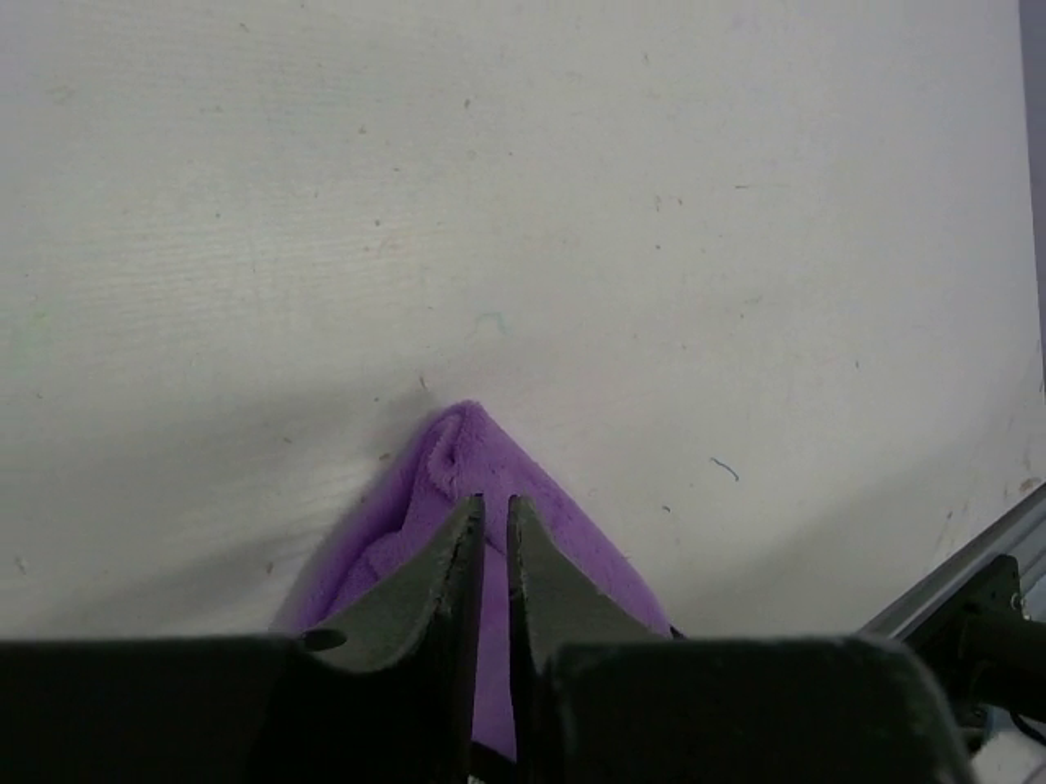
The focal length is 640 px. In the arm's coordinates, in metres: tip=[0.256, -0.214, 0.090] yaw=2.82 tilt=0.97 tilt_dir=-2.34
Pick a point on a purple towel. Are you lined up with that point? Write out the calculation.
Purple towel: at (463, 456)
Going straight down, the gripper lands at: (376, 468)
Gap right in the picture ≈ 0.028 m
Gap up in the picture ≈ 0.003 m
Picture right, in the arm's axes = (cos(yaw), sin(yaw)) = (cos(2.82), sin(2.82)) = (-0.949, 0.316)
Picture up, in the arm's axes = (-sin(yaw), cos(yaw)) = (-0.316, -0.949)
Move = gap right × picture right + gap up × picture up = 0.028 × (-0.949, 0.316) + 0.003 × (-0.316, -0.949) = (-0.028, 0.006) m
New position = tip + move = (0.256, -0.214) + (-0.028, 0.006) = (0.228, -0.208) m
Distance to move = √((-0.028)² + 0.006²) = 0.029 m
Lined up (within 0.02 m)? 0.029 ≥ 0.02, so no
